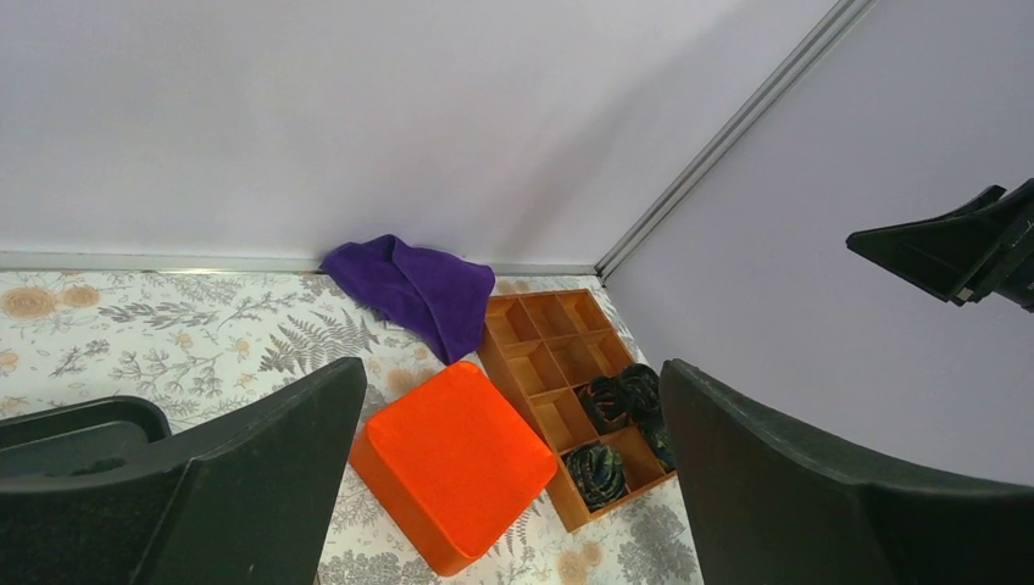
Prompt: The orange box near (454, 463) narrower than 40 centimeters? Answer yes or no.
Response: yes

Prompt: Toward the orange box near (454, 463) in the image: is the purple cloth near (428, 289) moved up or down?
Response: down

